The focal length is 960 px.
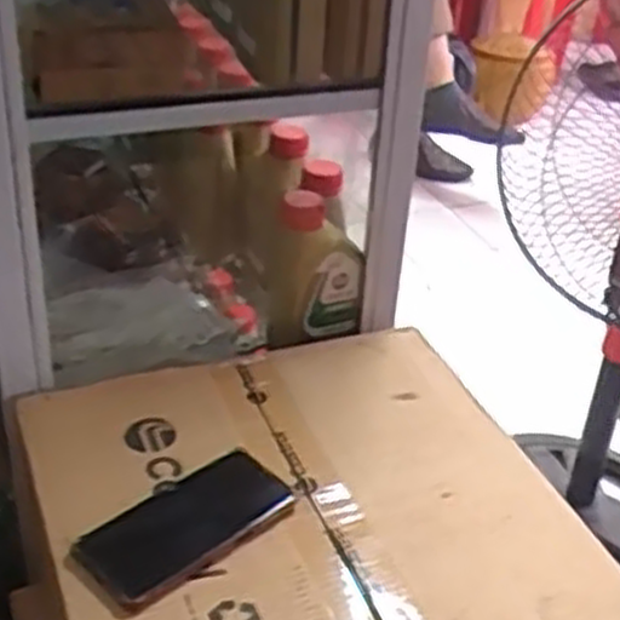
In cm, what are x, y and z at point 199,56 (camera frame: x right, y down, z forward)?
(-14.7, -33.7, 127.0)

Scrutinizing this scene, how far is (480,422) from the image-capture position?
0.888 metres

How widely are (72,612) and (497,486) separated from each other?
355 mm

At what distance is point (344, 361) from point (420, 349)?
0.079m

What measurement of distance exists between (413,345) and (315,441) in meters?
0.172

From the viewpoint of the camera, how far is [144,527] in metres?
0.749

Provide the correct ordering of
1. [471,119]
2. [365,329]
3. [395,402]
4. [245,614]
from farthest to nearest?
[471,119], [365,329], [395,402], [245,614]

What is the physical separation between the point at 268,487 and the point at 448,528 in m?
0.150

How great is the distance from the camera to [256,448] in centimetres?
84.3

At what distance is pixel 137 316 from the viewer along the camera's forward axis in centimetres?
101.1

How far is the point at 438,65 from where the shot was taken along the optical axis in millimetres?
2209

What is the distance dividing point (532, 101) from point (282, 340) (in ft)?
5.006

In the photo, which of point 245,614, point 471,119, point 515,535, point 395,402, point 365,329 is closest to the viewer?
point 245,614

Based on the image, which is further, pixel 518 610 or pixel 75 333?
pixel 75 333

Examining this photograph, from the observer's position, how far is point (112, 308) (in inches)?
40.99

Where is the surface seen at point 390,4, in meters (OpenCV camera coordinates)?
(0.071, -0.270, 0.836)

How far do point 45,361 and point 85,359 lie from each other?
0.044m

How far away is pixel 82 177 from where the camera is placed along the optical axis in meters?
1.222

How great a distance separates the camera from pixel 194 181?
127.9 cm

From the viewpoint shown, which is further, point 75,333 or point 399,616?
point 75,333

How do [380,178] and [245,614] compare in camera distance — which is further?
[380,178]

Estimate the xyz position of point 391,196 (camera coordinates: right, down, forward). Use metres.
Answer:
(0.082, -0.113, 0.956)

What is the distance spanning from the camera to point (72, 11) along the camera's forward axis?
2.447 feet
